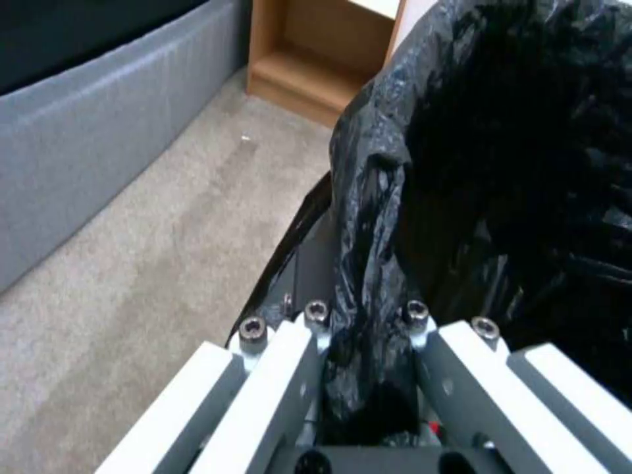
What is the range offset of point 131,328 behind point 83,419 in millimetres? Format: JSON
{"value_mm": 86}
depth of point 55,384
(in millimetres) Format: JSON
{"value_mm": 402}
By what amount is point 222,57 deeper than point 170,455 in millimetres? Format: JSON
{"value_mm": 859}
